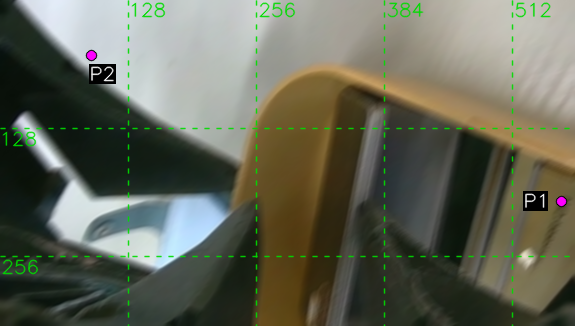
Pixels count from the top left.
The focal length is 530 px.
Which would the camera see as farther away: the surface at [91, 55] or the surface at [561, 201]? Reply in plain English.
Of the surface at [91, 55] and the surface at [561, 201], the more remote from the camera is the surface at [91, 55].
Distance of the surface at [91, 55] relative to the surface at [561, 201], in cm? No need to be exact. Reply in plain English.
Between the surface at [561, 201] and the surface at [91, 55], the distance is 36 centimeters.
